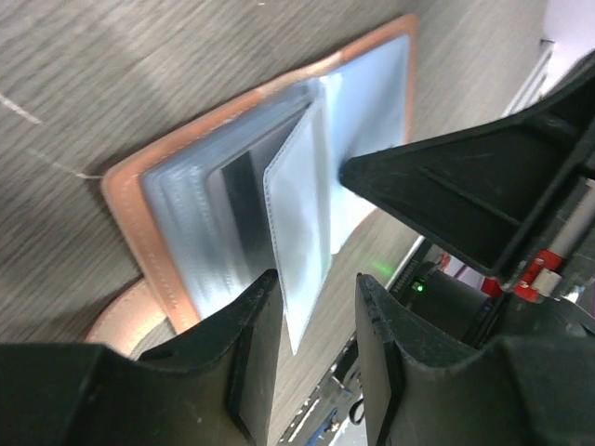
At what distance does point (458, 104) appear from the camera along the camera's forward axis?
280 millimetres

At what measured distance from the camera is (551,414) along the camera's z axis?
2.9cm

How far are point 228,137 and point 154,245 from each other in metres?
0.040

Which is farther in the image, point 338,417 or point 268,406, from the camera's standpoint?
point 338,417

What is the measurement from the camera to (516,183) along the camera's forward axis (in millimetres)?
151

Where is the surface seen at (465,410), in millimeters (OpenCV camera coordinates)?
(18, 20, 42)

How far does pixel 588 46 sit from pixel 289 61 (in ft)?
1.354

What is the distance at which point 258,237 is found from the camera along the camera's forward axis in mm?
149

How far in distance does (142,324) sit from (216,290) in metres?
0.026

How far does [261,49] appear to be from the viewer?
131 millimetres

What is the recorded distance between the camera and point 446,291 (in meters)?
0.323

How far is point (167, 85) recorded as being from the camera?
0.369 ft

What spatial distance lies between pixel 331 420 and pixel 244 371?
298 mm

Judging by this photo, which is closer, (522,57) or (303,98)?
(303,98)

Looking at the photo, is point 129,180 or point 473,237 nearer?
point 129,180

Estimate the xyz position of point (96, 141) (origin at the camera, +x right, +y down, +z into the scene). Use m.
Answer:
(-0.051, -0.021, 0.104)

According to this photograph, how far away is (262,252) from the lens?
154 millimetres
